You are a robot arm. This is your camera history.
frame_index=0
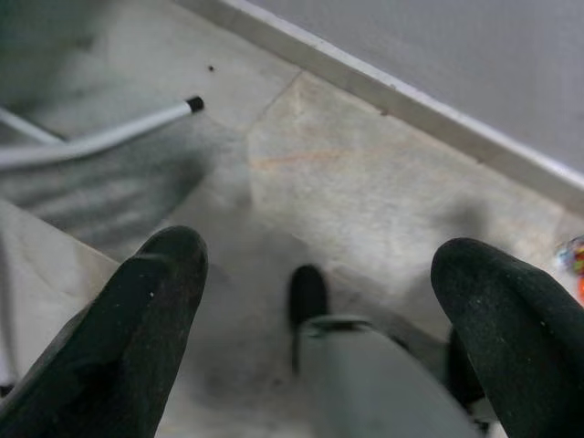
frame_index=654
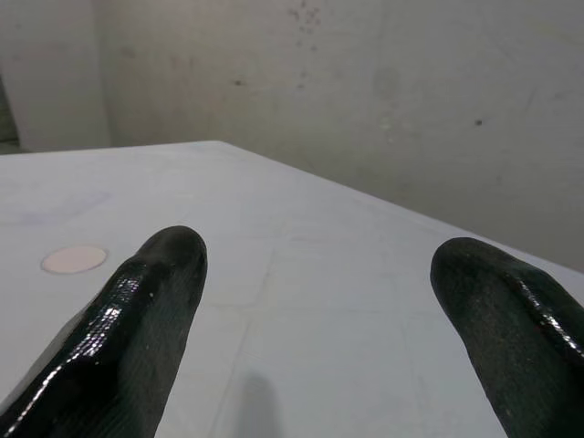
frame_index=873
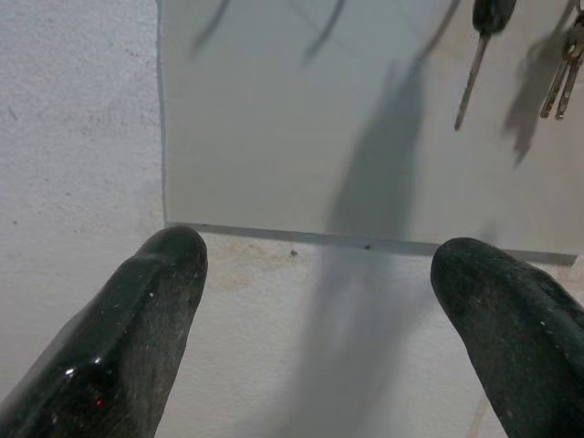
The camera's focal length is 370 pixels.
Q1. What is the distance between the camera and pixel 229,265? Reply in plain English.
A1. The range from the camera to pixel 229,265 is 286 millimeters.

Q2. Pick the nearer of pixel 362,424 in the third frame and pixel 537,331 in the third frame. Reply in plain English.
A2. In the depth comparison of pixel 362,424 in the third frame and pixel 537,331 in the third frame, the closer one is pixel 537,331 in the third frame.

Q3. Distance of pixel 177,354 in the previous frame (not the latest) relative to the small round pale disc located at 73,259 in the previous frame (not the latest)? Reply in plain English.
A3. Measured in 3D, the distance from the small round pale disc located at 73,259 in the previous frame (not the latest) to pixel 177,354 in the previous frame (not the latest) is 291 millimeters.

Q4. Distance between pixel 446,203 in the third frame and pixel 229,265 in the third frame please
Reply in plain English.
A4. The Euclidean distance from pixel 446,203 in the third frame to pixel 229,265 in the third frame measures 166 millimeters.

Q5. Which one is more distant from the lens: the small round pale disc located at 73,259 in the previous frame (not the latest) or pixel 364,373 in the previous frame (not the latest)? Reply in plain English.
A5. Between the small round pale disc located at 73,259 in the previous frame (not the latest) and pixel 364,373 in the previous frame (not the latest), the object deeper in the scene is the small round pale disc located at 73,259 in the previous frame (not the latest).

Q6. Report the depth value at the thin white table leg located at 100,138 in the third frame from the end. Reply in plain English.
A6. The depth of the thin white table leg located at 100,138 in the third frame from the end is 602 millimeters.

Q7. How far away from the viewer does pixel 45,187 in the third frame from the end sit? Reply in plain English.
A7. Looking through the camera, pixel 45,187 in the third frame from the end is about 696 millimeters away.

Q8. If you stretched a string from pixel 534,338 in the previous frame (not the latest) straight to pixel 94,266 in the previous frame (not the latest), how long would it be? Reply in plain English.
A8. Measured in 3D, the distance from pixel 534,338 in the previous frame (not the latest) to pixel 94,266 in the previous frame (not the latest) is 328 millimeters.

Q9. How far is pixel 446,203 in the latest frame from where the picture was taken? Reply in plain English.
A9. The estimated depth of pixel 446,203 in the latest frame from the camera is 262 millimeters.

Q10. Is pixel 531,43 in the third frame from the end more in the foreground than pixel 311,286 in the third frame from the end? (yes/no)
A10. Yes.

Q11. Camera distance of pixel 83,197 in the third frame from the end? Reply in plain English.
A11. Along the camera's viewing axis, pixel 83,197 in the third frame from the end is 689 millimeters out.

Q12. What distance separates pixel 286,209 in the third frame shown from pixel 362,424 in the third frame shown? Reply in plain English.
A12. distance from pixel 286,209 in the third frame shown to pixel 362,424 in the third frame shown is roughly 230 millimeters

